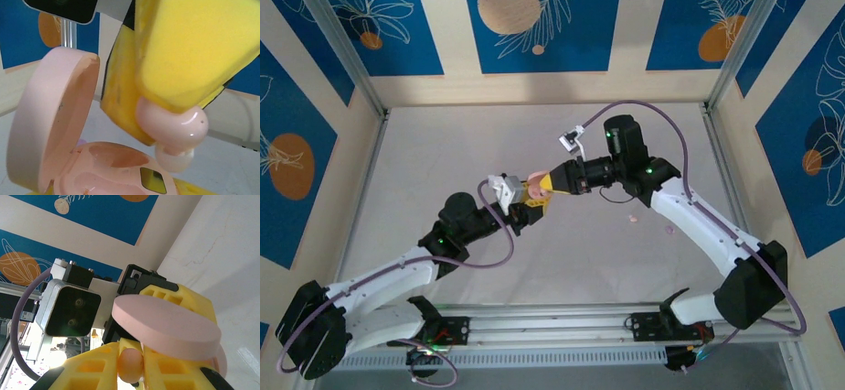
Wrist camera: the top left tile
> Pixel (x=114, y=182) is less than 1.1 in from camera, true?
no
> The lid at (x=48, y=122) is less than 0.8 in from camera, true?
no
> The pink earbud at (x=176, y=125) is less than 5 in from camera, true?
yes
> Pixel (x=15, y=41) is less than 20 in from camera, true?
no
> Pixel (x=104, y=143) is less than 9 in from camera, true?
yes
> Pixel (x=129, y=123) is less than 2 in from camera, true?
no
